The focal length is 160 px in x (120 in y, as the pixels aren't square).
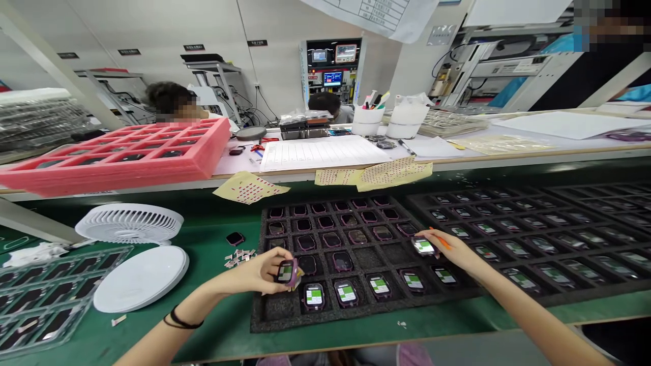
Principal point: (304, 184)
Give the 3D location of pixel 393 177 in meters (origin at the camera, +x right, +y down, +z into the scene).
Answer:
(0.226, -0.022, 0.413)

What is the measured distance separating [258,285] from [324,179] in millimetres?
291

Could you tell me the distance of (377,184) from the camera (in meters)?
0.427

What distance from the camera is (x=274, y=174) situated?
1.209ft

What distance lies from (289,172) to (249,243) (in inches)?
11.70

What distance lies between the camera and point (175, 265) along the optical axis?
0.380m

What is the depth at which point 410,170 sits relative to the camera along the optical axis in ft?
1.298

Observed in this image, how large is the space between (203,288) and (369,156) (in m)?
0.447

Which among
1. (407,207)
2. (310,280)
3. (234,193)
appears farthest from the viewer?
(407,207)

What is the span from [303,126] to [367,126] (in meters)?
0.208

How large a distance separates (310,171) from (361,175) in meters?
0.128

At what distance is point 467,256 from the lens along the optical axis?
0.288m

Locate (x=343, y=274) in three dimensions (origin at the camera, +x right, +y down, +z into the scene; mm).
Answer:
(80, 250, 337)

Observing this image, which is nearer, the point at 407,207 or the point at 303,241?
the point at 303,241

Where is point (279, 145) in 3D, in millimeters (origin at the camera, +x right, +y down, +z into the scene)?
(-74, -153, 484)

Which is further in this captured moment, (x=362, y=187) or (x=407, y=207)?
(x=407, y=207)

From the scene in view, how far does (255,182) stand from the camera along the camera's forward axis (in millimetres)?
391

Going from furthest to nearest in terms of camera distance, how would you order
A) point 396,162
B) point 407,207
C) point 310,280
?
point 407,207
point 396,162
point 310,280

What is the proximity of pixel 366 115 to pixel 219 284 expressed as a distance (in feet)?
2.043

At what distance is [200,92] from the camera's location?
1.862 m

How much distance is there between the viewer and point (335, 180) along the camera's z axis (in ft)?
1.329

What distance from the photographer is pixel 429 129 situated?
0.504m
